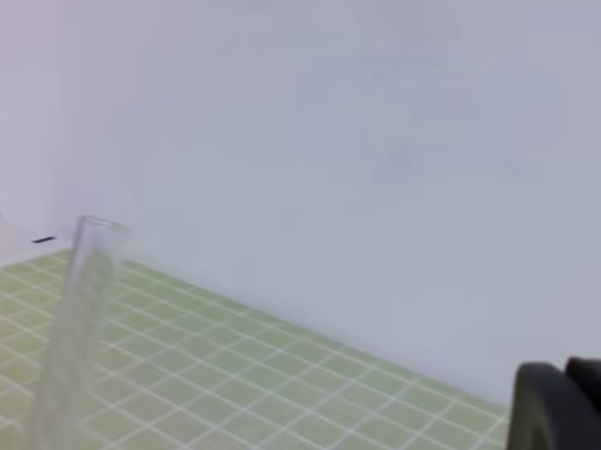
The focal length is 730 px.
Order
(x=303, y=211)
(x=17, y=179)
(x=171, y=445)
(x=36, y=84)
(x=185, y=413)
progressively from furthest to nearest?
(x=17, y=179)
(x=36, y=84)
(x=303, y=211)
(x=185, y=413)
(x=171, y=445)

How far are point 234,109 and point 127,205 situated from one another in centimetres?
25.5

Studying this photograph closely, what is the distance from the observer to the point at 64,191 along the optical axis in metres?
1.124

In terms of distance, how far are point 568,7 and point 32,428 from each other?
57.7 centimetres

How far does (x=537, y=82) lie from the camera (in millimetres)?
646

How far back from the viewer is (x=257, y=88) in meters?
0.851

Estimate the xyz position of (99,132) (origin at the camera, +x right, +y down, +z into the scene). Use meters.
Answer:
(-0.283, -0.130, 1.043)

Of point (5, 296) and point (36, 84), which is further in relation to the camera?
point (36, 84)

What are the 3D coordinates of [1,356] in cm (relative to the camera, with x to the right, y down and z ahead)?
(-31.2, 13.7, 75.9)

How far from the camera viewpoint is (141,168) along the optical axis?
1.007 metres

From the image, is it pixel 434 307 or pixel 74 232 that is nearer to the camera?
pixel 434 307

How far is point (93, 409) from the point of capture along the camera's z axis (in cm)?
67.7

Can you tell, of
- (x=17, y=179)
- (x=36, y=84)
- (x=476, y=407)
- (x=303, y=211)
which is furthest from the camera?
(x=17, y=179)

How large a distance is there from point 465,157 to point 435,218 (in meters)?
0.070

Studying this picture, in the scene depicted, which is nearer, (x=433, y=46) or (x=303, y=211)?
(x=433, y=46)

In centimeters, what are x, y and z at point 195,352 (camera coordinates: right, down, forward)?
(-11.5, 14.0, 79.7)

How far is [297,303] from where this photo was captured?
0.881m

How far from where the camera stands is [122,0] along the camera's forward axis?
37.80 inches

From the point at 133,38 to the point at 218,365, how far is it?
0.452m

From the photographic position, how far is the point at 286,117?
0.832m

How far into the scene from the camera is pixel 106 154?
1.045 meters

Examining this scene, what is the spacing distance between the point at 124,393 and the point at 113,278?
0.968 feet

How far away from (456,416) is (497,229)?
0.608 ft
